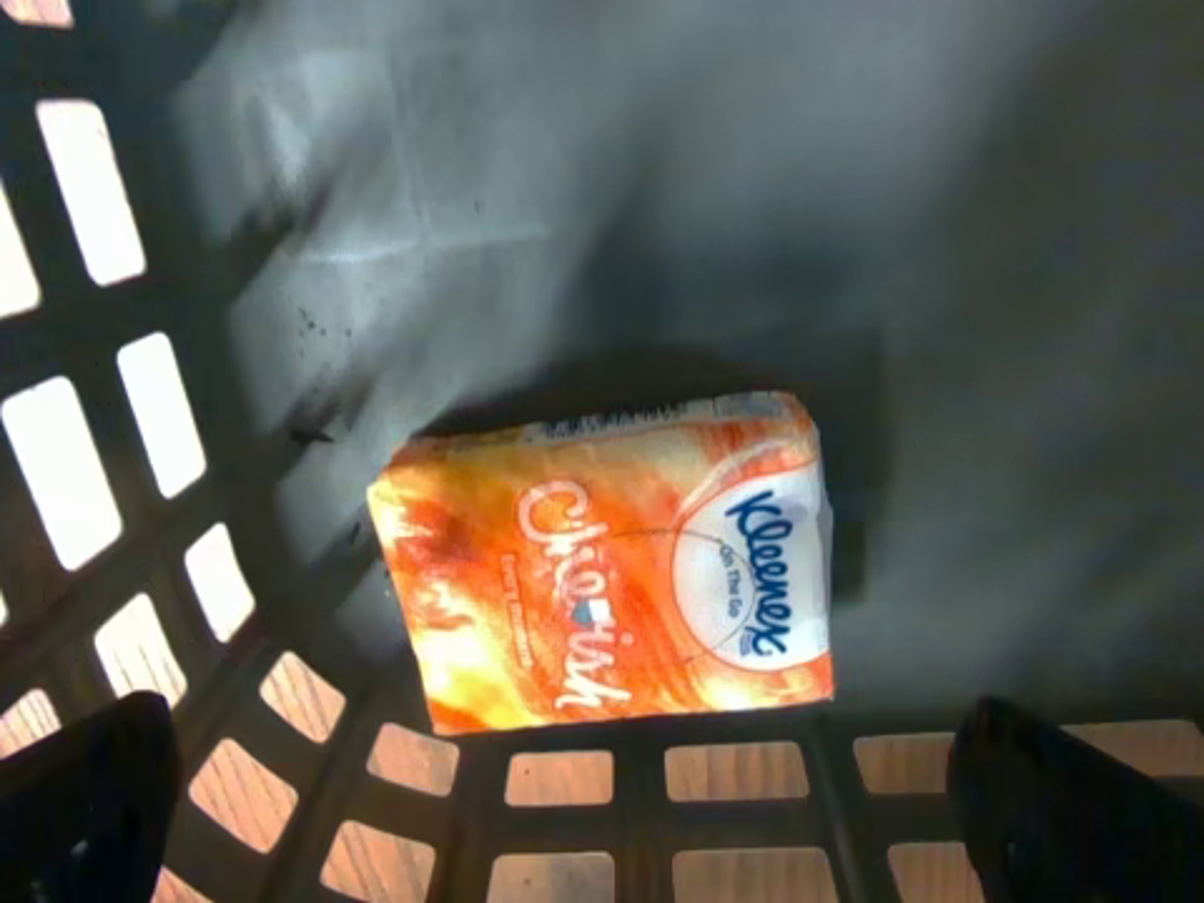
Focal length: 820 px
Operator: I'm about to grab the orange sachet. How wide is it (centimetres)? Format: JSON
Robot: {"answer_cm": 7.1}
